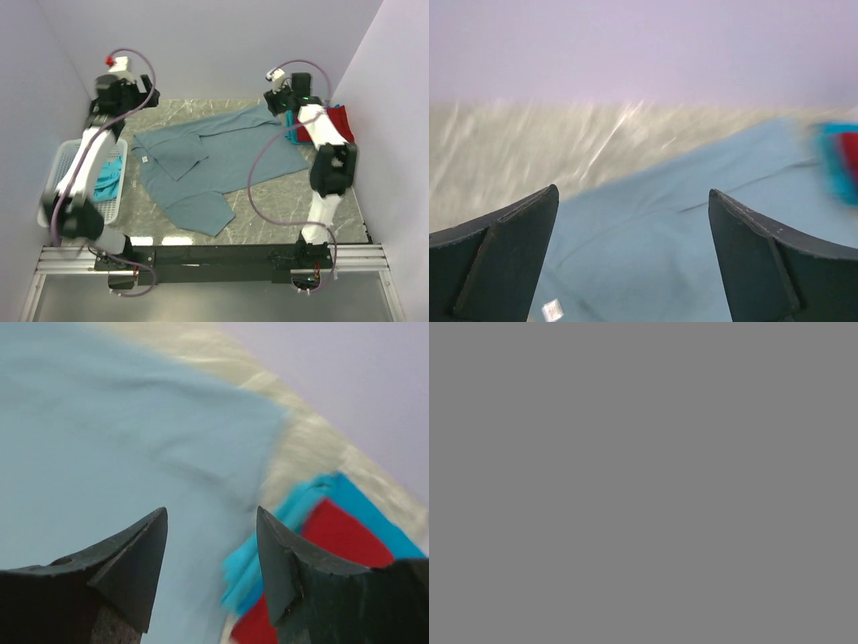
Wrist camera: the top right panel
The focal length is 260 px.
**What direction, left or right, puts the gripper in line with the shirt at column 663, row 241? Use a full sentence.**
The lateral correction needed for the shirt at column 663, row 241 is to the right.

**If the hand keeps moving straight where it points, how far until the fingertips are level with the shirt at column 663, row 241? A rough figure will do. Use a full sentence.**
The axial distance from the jaws to the shirt at column 663, row 241 is 10 centimetres.

